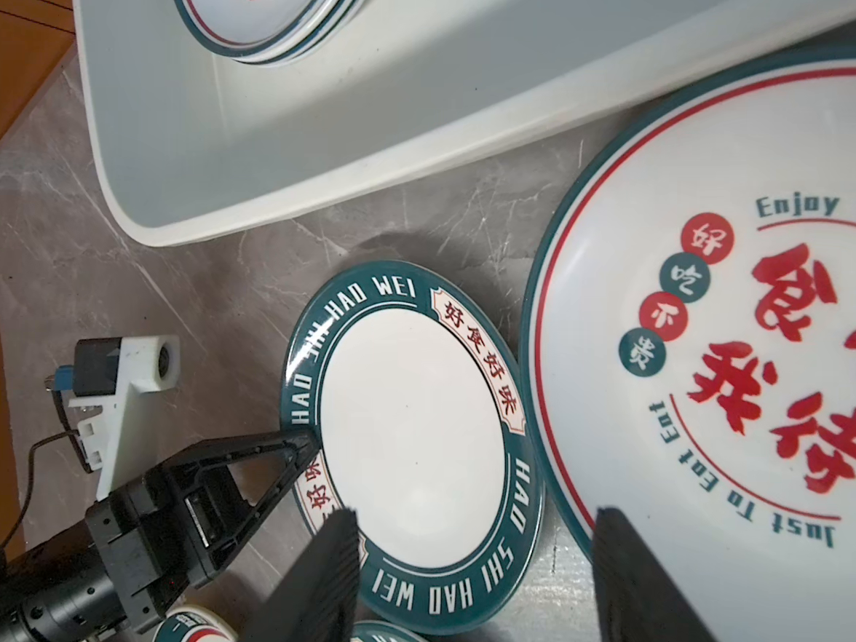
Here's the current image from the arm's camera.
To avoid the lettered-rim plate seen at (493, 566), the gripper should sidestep left.
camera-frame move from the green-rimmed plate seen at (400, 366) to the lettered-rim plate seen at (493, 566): 50mm right, 81mm down and 39mm back
